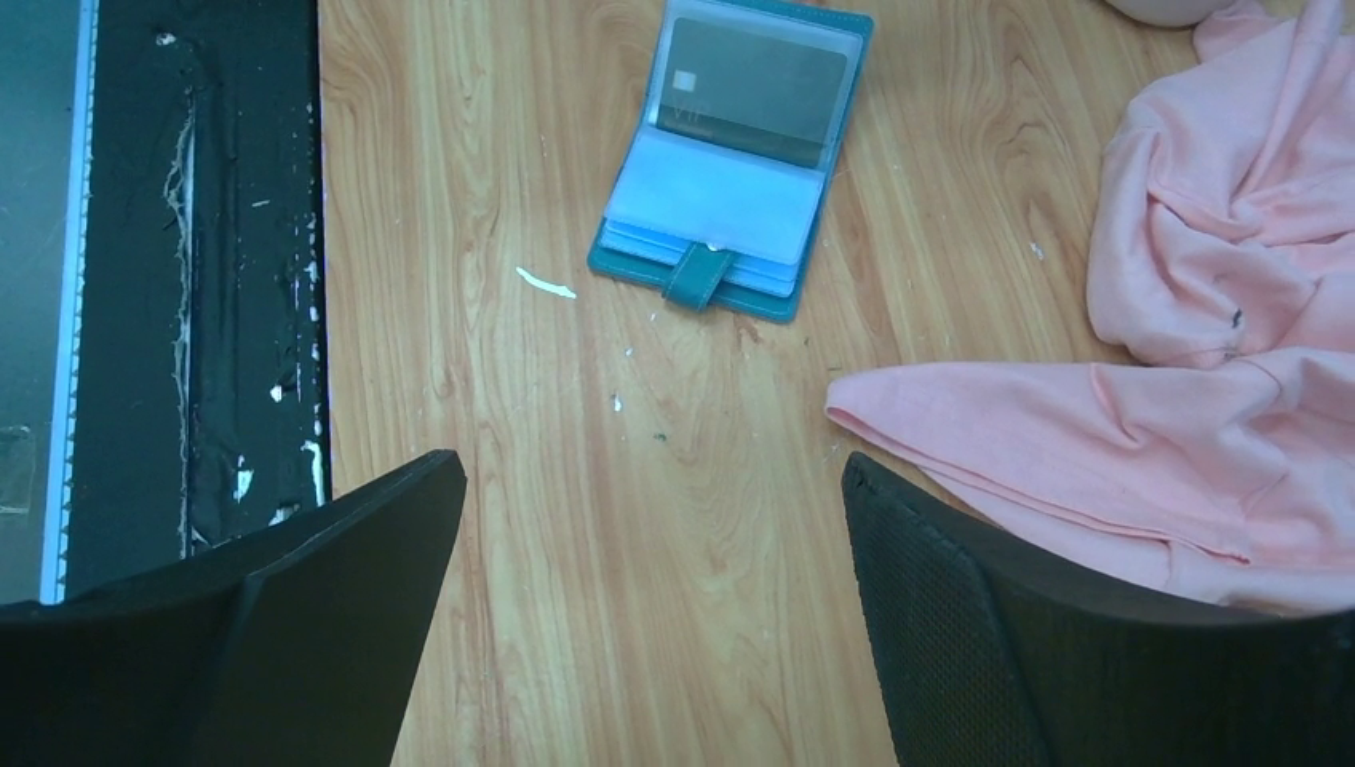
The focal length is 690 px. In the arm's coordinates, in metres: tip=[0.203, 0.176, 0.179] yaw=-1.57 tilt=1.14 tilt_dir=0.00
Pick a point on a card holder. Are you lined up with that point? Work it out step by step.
Card holder: at (708, 227)
Going straight down, the gripper lands at: (655, 524)
Offset right in the picture ≈ 0.024 m
Offset up in the picture ≈ 0.135 m
Picture right, in the arm's axes = (cos(yaw), sin(yaw)) = (cos(-1.57), sin(-1.57)) = (0.001, -1.000)
Picture up, in the arm's axes = (-sin(yaw), cos(yaw)) = (1.000, 0.001)
Move = offset right * picture right + offset up * picture up = 0.024 * (0.001, -1.000) + 0.135 * (1.000, 0.001) = (0.135, -0.024) m
Goal = tip + move = (0.203, 0.176) + (0.135, -0.024) = (0.338, 0.152) m
Distance to move = sqrt(0.135^2 + (-0.024)^2) = 0.137 m
Lined up (within 0.02 m)? 0.137 >= 0.02, so no
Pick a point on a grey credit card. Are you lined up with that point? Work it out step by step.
Grey credit card: at (750, 91)
Going straight down, the gripper lands at: (655, 524)
Offset right in the picture ≈ 0.044 m
Offset up in the picture ≈ 0.205 m
Picture right, in the arm's axes = (cos(yaw), sin(yaw)) = (cos(-1.57), sin(-1.57)) = (0.001, -1.000)
Picture up, in the arm's axes = (-sin(yaw), cos(yaw)) = (1.000, 0.001)
Move = offset right * picture right + offset up * picture up = 0.044 * (0.001, -1.000) + 0.205 * (1.000, 0.001) = (0.205, -0.044) m
Goal = tip + move = (0.203, 0.176) + (0.205, -0.044) = (0.408, 0.132) m
Distance to move = sqrt(0.205^2 + (-0.044)^2) = 0.210 m
Lined up (within 0.02 m)? 0.210 >= 0.02, so no
